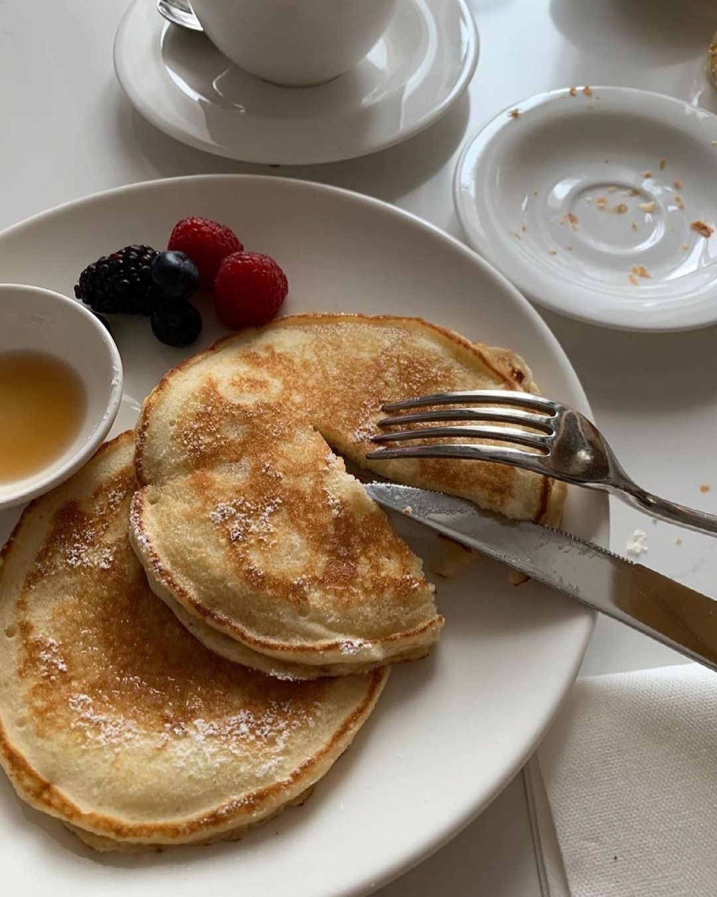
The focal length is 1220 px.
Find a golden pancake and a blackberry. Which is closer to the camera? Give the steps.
Golden pancake: at (299, 498), depth ≈ 33.2 cm
Blackberry: at (120, 283), depth ≈ 37.2 cm
Depths: 33.2 < 37.2
Answer: golden pancake
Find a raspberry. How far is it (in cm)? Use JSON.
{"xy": [249, 290], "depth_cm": 36.9}
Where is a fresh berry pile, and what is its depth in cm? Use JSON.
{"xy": [182, 281], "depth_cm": 37.0}
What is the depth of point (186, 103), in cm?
43.6
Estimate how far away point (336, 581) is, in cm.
32.4
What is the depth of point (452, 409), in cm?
34.7
